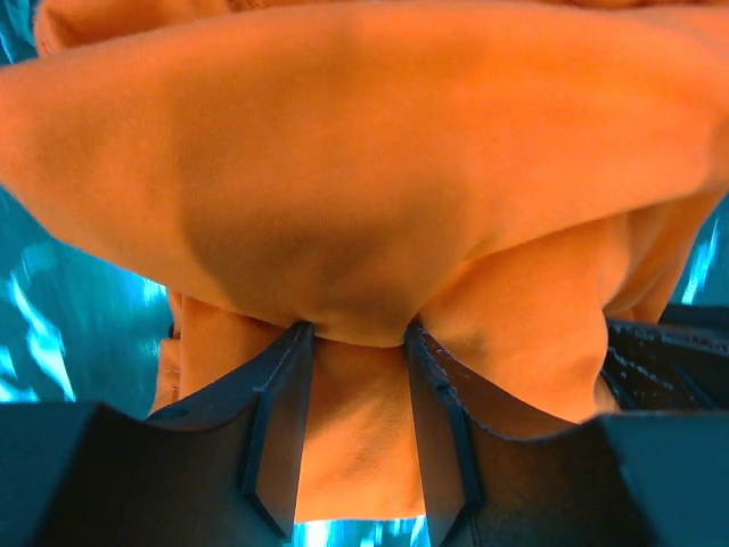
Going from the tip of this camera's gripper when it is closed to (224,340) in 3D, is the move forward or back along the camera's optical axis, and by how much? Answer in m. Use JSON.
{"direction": "back", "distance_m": 0.018}

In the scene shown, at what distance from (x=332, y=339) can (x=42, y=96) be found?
93 millimetres

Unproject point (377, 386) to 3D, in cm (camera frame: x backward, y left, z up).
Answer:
(-14.3, -0.4, -3.5)

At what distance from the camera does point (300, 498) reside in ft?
0.491

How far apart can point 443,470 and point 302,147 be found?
81mm

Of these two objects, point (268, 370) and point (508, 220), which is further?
point (508, 220)

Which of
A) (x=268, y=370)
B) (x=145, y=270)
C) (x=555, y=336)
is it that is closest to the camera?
(x=268, y=370)

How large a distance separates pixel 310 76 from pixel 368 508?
14.0cm

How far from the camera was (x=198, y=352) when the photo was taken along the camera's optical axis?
130mm

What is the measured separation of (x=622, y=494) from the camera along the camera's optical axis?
0.104 feet

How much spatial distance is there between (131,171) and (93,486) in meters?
0.088

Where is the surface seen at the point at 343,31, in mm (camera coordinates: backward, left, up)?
(-103, 5, 58)

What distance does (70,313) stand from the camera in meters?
0.146

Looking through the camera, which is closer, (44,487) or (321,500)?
(44,487)

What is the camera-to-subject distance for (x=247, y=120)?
0.355 feet

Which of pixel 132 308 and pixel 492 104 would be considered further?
pixel 132 308

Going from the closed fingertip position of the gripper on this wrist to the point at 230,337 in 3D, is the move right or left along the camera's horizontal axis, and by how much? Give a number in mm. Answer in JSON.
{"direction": "left", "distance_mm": 38}

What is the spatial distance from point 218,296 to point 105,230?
3.2cm

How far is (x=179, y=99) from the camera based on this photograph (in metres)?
0.103

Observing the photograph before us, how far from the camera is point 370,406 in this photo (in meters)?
0.144

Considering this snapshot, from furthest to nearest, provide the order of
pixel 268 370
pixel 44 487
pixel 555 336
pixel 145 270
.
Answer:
pixel 555 336 → pixel 145 270 → pixel 268 370 → pixel 44 487

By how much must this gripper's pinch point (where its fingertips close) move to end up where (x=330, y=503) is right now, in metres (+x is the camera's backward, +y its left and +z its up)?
(-0.003, 0.010, -0.058)

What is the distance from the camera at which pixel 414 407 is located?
128 millimetres

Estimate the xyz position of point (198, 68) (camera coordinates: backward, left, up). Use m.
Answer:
(-0.102, 0.039, 0.048)

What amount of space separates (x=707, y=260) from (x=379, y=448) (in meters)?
0.162

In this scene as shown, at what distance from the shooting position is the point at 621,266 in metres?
0.147

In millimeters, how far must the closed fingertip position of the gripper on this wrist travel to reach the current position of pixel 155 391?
79
